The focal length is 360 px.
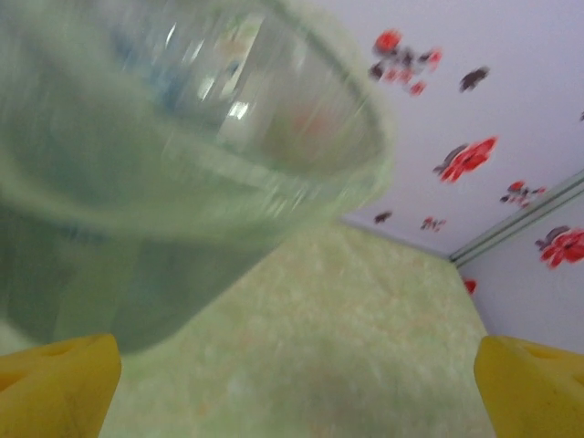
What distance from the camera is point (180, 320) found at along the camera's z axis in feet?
1.07

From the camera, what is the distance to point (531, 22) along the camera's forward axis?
488mm

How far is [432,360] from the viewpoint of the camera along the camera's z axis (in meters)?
0.61

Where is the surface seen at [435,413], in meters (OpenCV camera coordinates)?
(0.216, 0.294, 0.535)

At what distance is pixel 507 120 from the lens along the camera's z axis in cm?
61.8

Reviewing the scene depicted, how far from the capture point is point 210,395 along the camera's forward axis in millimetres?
362

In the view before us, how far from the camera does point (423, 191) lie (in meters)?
0.72

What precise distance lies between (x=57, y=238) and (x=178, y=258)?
6.6cm

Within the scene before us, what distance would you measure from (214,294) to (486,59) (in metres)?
0.51

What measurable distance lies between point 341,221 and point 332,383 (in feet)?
1.10

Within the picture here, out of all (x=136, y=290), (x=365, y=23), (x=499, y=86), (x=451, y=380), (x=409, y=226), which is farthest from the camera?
(x=409, y=226)

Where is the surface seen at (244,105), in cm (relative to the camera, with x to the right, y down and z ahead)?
(-4.8, -11.4, 36.2)

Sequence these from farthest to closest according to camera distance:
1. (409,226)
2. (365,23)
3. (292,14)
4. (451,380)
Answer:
(409,226) > (451,380) > (365,23) > (292,14)

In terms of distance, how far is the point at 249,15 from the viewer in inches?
12.48

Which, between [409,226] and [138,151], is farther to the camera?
[409,226]

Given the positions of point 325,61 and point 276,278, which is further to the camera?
point 276,278

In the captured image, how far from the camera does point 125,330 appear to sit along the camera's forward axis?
283 millimetres

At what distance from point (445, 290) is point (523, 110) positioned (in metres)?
0.39

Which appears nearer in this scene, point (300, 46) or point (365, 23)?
point (300, 46)

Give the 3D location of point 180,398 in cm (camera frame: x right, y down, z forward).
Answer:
(-10.8, 17.4, 34.5)

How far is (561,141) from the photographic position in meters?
0.68

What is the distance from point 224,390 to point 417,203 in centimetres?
54.7

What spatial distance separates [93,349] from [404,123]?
0.59 meters
